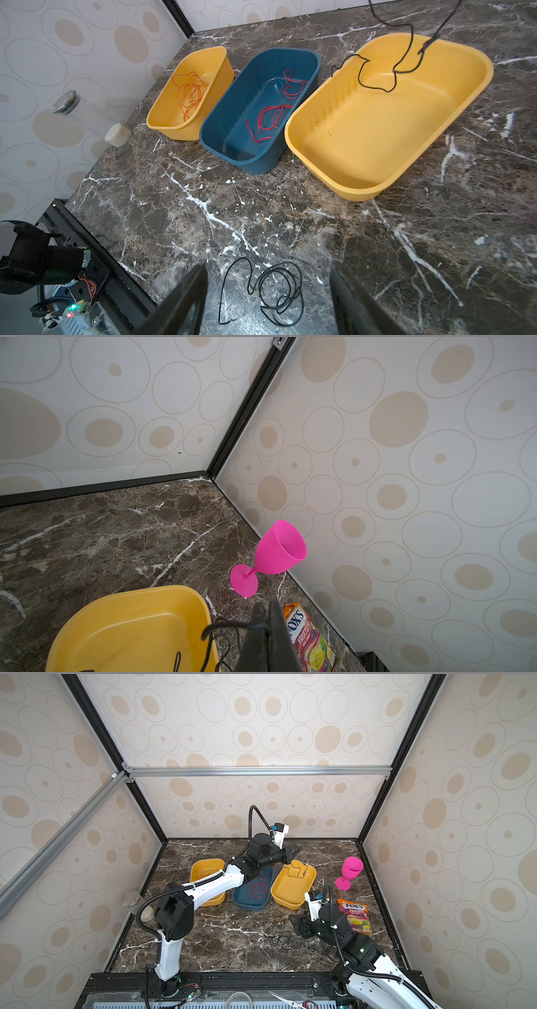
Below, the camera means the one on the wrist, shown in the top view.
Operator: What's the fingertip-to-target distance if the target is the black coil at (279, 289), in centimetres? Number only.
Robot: 19.0
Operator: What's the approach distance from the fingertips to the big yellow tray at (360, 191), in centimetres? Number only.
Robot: 10.9
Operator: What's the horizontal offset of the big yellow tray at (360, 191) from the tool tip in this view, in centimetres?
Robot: 10.3 to the right
